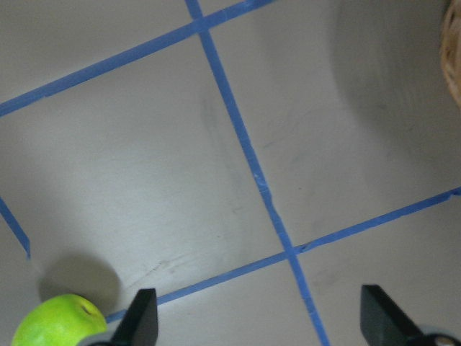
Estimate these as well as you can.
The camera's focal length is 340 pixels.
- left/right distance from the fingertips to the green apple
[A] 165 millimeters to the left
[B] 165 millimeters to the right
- A
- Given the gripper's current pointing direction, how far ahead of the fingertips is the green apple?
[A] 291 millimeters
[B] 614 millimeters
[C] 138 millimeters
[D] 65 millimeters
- C
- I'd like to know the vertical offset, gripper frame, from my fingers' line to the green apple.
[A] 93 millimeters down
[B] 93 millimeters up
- A
